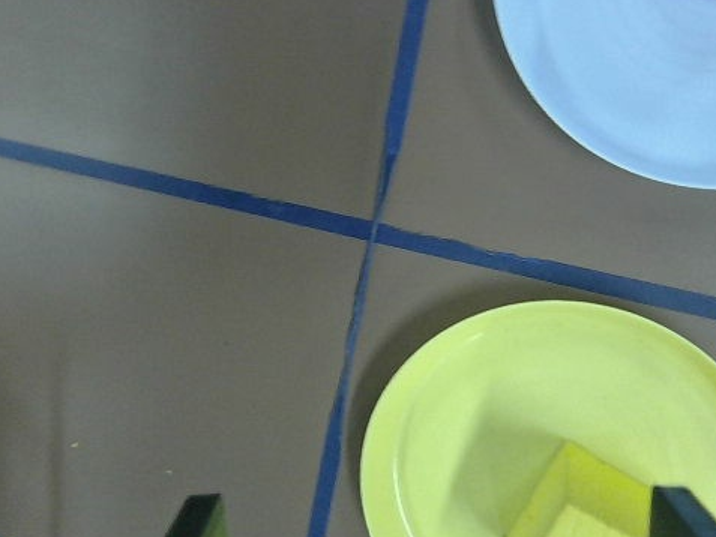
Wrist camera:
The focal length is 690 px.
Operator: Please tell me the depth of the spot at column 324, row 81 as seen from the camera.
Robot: Depth: 13.1 in.
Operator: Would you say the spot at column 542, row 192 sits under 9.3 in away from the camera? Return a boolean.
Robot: false
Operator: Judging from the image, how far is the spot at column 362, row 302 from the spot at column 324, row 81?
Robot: Roughly 4.3 in.
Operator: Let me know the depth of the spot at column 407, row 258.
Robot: I'd estimate 13.1 in.
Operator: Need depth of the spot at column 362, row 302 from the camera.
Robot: 13.5 in.
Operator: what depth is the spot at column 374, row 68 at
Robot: Maybe 12.8 in.
